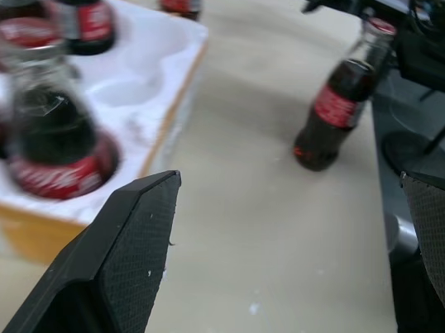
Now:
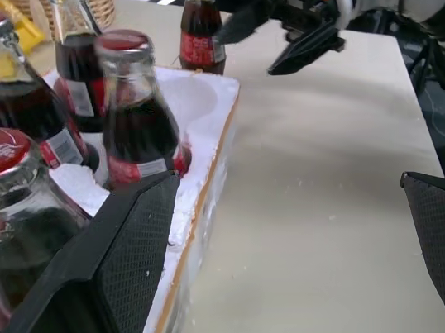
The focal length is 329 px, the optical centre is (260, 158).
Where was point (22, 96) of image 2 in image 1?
[22, 7]
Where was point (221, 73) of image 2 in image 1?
[195, 20]
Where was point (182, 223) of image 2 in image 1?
[151, 128]
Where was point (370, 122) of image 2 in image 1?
hidden
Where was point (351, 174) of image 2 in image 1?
[297, 126]
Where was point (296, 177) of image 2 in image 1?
[250, 122]
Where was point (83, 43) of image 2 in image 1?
out of view
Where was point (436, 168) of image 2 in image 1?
[368, 131]
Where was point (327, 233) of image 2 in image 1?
[269, 168]
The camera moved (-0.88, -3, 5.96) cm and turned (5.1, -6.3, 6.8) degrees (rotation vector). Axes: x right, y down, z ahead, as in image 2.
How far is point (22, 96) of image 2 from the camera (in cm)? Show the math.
Same point in image 1: (22, 7)
Lens distortion: small
Without the rotation = (22, 7) rotated by (-5.1, 6.3, -6.8) degrees = (67, 74)
Parallax in x = 67 - 22 = 45 px
Pixels from centre = 67 - 260 = -193 px
Depth = (focal length × move right - pixels from centre × move ahead) / parallax = (329 × (-0.88) - (-193) × 5.96) / 45 = (-289.52 - (-1150.28)) / 45 = 860.76 / 45 = 19.1 cm
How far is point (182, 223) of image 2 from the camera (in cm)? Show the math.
Same point in image 1: (151, 128)
Lens distortion: small
Without the rotation = (151, 128) rotated by (-5.1, 6.3, -6.8) degrees = (189, 168)
Parallax in y = 168 - 223 = -55 px
Pixels from centre = 168 - 158 = 10 px
Depth = (focal length × move down - pixels from centre × move ahead) / parallax = (329 × (-3) - 10 × 5.96) / (-55) = (-987 - 59.6) / (-55) = -1046.6 / (-55) = 19.0 cm
